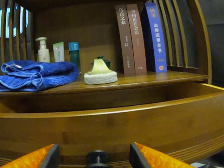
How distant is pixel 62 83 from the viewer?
12.93 inches

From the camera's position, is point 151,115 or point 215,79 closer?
point 151,115

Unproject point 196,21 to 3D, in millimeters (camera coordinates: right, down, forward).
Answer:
(208, -170, 278)

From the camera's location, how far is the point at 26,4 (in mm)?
430

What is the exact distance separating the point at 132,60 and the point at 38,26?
450mm

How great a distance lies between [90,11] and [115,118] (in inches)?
23.01

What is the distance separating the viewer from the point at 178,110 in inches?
6.27

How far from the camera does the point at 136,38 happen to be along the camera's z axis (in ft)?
1.45

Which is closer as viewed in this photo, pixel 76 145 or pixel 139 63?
pixel 76 145

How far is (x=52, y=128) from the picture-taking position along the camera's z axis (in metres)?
0.15

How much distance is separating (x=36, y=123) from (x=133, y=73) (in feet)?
1.19

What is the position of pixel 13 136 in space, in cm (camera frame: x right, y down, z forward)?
(-12.4, 7.8, 14.5)

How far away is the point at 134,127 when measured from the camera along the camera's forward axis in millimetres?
156

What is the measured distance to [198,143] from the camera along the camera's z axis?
0.17 metres

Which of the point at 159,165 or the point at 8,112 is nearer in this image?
the point at 159,165

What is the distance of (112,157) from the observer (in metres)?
0.16

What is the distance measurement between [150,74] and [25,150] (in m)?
0.37
